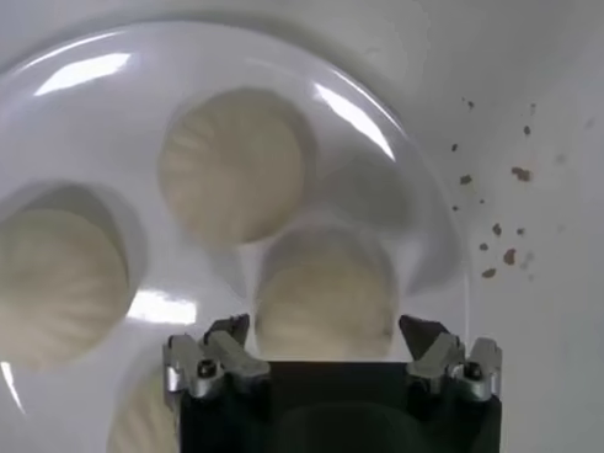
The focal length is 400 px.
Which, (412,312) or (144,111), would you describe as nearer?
(144,111)

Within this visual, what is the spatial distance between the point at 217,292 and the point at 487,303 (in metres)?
0.176

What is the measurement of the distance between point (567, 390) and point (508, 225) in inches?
4.81

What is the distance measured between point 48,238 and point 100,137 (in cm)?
6.2

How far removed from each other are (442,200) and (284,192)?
9.8cm

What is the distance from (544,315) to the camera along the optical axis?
27.0 cm

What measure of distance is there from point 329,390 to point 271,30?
8.24 inches

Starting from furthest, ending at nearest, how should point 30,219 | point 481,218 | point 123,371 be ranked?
point 481,218 → point 123,371 → point 30,219

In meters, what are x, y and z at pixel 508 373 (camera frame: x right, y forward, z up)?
(0.139, 0.267, -0.099)

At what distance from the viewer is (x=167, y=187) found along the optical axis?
0.757 feet

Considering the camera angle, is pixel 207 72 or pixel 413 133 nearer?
pixel 207 72

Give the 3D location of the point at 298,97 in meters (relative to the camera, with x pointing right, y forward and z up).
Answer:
(-0.002, 0.237, 0.076)

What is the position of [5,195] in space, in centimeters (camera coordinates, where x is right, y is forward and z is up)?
(-16.3, 22.2, 1.7)

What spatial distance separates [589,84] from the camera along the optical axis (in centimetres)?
27.2

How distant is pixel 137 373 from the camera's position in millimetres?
239

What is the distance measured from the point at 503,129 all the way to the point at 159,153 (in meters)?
0.220

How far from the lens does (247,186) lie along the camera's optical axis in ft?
0.756

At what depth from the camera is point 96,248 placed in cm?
22.3

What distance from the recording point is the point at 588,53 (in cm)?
27.2

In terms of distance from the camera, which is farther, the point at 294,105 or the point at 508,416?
the point at 508,416

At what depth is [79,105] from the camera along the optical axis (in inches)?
8.83

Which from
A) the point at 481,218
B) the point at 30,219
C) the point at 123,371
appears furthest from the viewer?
the point at 481,218

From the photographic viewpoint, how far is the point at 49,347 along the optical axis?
214 mm
